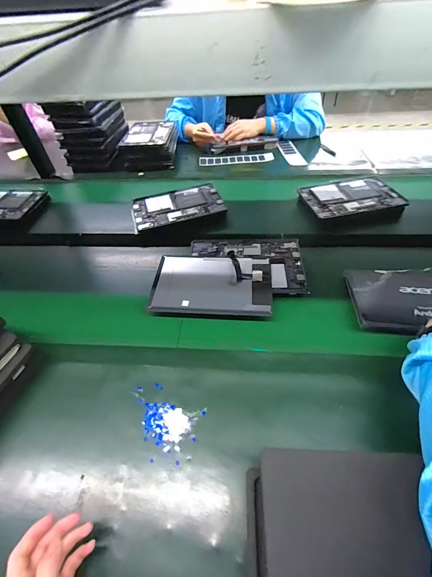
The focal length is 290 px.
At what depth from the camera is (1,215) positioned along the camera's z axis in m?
0.839

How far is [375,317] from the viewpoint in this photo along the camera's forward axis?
0.532m

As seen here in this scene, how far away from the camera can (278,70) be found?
0.684ft

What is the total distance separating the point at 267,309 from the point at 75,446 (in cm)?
39.8

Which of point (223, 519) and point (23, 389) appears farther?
point (23, 389)

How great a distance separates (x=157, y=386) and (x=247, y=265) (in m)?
0.312

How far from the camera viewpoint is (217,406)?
463 millimetres

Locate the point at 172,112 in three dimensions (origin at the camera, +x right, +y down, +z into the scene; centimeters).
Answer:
(-18.4, -74.4, 120.8)

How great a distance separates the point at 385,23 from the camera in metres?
0.185

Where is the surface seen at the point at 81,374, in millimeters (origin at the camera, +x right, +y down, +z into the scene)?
(-238, 152, 507)

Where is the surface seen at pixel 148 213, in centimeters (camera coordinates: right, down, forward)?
(-19.2, -21.2, 80.8)

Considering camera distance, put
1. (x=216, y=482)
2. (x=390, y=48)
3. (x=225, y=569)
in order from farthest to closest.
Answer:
(x=216, y=482), (x=225, y=569), (x=390, y=48)

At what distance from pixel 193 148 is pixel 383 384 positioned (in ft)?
3.379

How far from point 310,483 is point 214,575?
6.18 inches

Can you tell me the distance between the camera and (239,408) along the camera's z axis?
0.458 meters

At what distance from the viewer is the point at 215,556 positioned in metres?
0.354

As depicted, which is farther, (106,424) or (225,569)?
(106,424)

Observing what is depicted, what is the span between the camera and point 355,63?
0.203 metres

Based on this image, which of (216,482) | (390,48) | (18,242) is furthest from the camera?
(18,242)

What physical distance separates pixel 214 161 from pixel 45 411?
925mm

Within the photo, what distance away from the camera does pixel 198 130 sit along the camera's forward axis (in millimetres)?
1056

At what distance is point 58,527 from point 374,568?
1.187ft

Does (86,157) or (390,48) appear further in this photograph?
(86,157)
